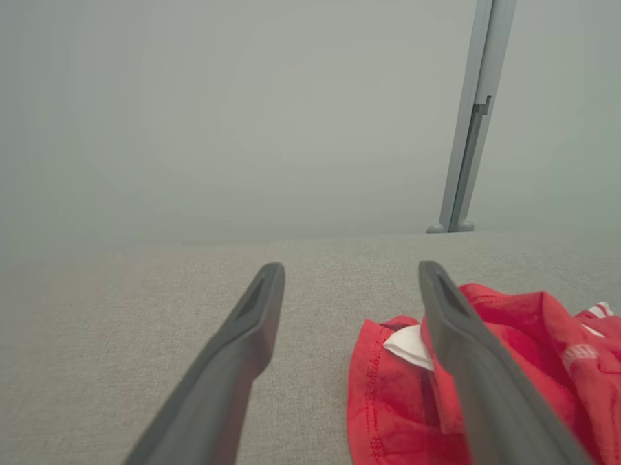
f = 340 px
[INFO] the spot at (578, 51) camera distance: 58.0 centimetres
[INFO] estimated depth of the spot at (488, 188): 71.1 centimetres
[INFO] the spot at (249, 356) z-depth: 7.7 centimetres
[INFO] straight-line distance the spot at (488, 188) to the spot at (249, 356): 76.6 centimetres
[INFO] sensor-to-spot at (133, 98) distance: 58.6 centimetres
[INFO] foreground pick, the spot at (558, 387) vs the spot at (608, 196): The spot at (558, 387)
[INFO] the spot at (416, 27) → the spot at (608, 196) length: 62.3 centimetres
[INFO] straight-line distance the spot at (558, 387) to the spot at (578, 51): 73.7 centimetres
